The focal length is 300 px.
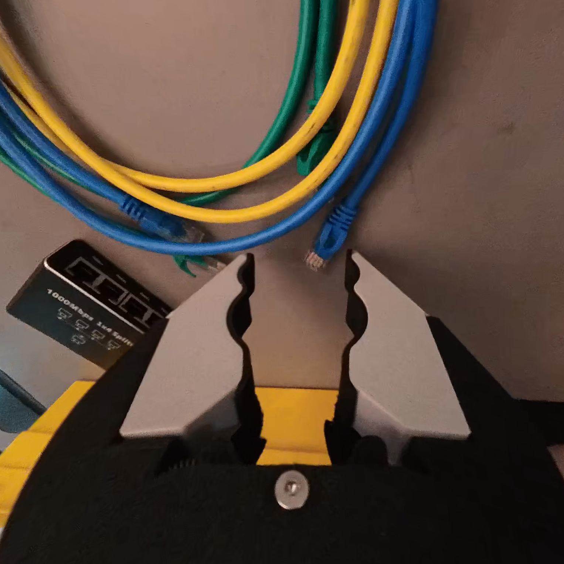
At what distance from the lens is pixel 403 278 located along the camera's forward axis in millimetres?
161

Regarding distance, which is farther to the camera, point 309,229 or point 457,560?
point 309,229

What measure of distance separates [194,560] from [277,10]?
147mm

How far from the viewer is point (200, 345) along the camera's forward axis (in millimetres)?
85

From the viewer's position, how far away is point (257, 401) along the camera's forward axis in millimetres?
224

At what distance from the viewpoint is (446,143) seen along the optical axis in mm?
118

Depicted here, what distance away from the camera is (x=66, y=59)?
127mm

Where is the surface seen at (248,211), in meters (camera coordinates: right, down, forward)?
(-0.014, -0.031, 0.131)

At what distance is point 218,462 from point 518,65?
0.496 ft

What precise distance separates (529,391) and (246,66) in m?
0.262

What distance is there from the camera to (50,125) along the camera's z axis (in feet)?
0.436

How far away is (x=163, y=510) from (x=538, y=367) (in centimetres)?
23.2

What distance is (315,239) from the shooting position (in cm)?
15.6

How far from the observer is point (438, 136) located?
11.7 centimetres

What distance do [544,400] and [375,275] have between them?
0.200 metres

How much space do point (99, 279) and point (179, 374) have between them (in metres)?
0.134

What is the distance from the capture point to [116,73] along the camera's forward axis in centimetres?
12.6

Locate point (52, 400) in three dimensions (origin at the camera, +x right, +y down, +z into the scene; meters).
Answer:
(-0.238, 0.124, 0.332)

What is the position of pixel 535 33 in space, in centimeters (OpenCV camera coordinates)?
(8.5, -8.2, 9.3)
